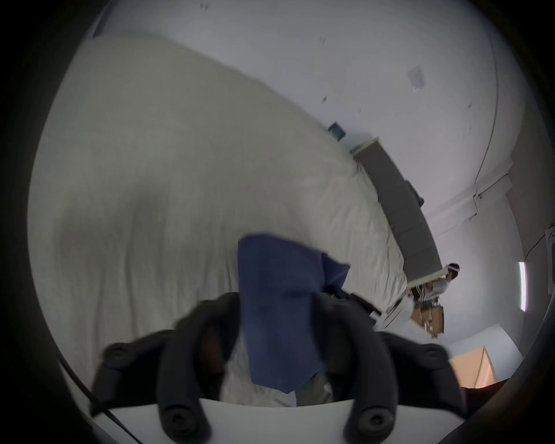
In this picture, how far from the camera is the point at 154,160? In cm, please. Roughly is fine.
16 cm
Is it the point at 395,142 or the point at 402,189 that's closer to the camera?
the point at 402,189
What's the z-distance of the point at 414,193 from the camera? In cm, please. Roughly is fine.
102 cm
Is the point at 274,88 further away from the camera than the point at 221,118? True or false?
true
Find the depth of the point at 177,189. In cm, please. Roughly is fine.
17 cm
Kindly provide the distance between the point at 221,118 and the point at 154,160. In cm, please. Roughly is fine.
19 cm
